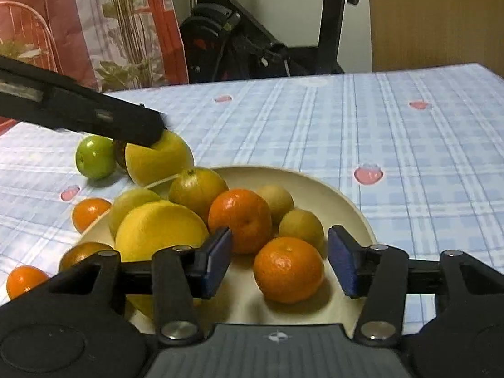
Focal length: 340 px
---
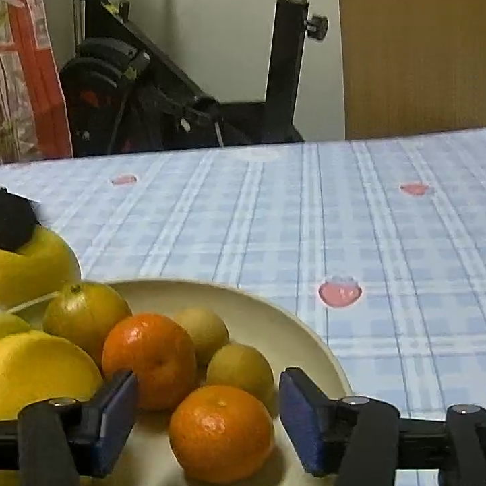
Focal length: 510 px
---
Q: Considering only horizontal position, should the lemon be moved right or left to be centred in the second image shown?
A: right
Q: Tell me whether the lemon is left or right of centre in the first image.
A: left
